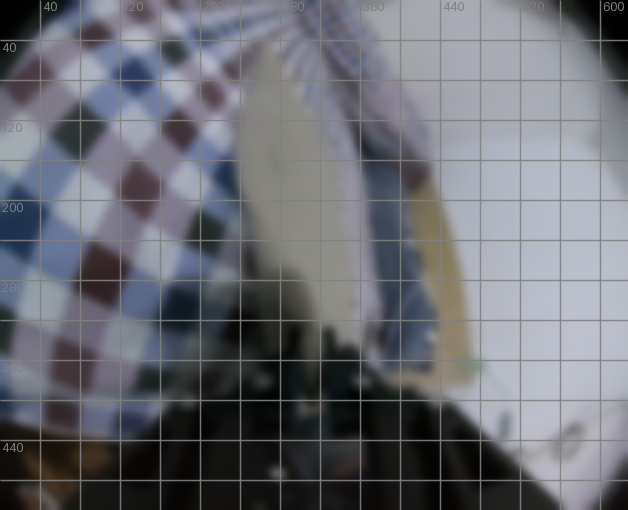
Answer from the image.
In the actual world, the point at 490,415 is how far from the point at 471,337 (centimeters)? 42.1
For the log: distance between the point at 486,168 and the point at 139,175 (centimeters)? 179.6
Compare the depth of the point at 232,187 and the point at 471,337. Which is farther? point at 471,337
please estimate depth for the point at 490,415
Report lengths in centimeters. 74.6
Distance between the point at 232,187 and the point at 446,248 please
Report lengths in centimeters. 120.3
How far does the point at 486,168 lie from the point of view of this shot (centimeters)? 118.5
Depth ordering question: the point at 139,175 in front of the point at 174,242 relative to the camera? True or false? True
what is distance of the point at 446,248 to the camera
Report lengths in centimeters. 109.3
